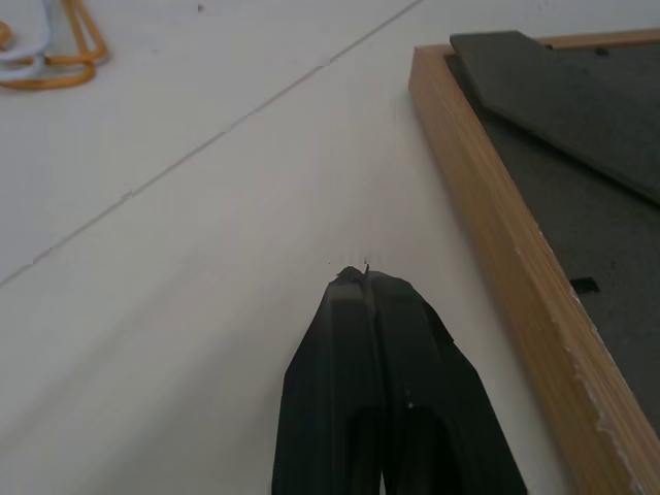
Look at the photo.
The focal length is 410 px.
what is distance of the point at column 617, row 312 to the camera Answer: about 9.8 centimeters
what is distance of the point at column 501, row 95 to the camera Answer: about 14.1 centimeters
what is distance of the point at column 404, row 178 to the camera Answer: about 16.1 centimeters
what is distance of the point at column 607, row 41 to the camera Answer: about 17.7 centimeters
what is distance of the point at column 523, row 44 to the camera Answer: about 16.5 centimeters
